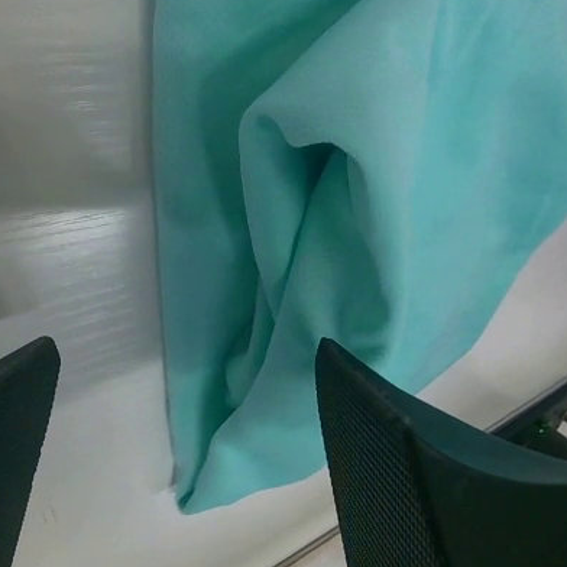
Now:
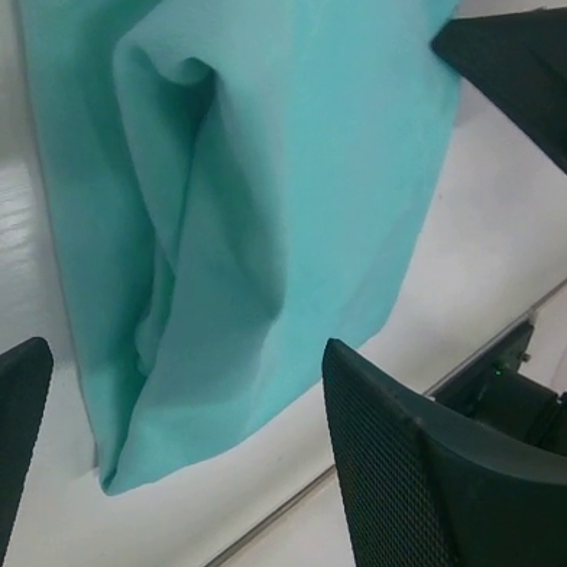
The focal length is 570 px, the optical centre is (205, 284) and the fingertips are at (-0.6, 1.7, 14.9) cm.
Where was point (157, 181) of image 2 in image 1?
[268, 233]
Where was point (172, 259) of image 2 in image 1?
[274, 304]
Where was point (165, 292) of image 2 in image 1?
[263, 335]
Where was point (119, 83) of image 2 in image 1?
[242, 146]
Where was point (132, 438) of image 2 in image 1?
[211, 462]
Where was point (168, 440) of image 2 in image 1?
[250, 465]
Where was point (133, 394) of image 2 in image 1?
[218, 422]
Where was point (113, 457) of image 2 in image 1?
[192, 478]
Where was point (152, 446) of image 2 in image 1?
[233, 470]
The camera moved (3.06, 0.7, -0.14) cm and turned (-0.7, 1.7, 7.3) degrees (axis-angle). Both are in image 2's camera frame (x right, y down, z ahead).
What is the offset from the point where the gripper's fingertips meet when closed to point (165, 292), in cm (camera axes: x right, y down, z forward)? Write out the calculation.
Match in image 1: (263, 335)
Lens distortion: small
With the camera's turn undone = (263, 335) rotated by (0.7, -1.7, -7.3) degrees = (251, 321)
Shift in x = 251 − 165 = 86 px
Pixels from centre = 251 − 205 = 46 px
Depth = (focal length × move right − pixels from centre × move ahead) ÷ shift = (570 × 3.06 − 46 × (-0.14)) ÷ 86 = (1744.2 − (-6.44)) ÷ 86 = 1750.64 ÷ 86 = 20.4 cm
Right of the camera = (x − centre x) × depth ÷ focal length = (165 − 205) × 20.4 ÷ 570 = -1.4 cm
Down from the camera = (y − centre y) × depth ÷ focal length = (292 − 284) × 20.4 ÷ 570 = 0.3 cm
Offset = (right, down, depth) − fingertips = (-1.4, 0.3, 20.4) − (-0.6, 1.7, 14.9) = (-0.8, -1.4, 5.5) cm
Would the fingertips close on that exact spot? no
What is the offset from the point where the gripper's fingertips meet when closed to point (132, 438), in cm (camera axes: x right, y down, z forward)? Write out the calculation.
Match in image 1: (211, 462)
Lens distortion: small
With the camera's turn undone = (211, 462) rotated by (0.7, -1.7, -7.3) degrees = (216, 453)
Shift in x = 216 − 132 = 84 px
Pixels from centre = 216 − 205 = 11 px
Depth = (focal length × move right − pixels from centre × move ahead) ÷ shift = (570 × 3.06 − 11 × (-0.14)) ÷ 84 = (1744.2 − (-1.54)) ÷ 84 = 1745.74 ÷ 84 = 20.8 cm
Right of the camera = (x − centre x) × depth ÷ focal length = (132 − 205) × 20.8 ÷ 570 = -2.7 cm
Down from the camera = (y − centre y) × depth ÷ focal length = (438 − 284) × 20.8 ÷ 570 = 5.6 cm
Offset = (right, down, depth) − fingertips = (-2.7, 5.6, 20.8) − (-0.6, 1.7, 14.9) = (-2.1, 3.9, 5.9) cm
Would the fingertips close on that exact spot? no
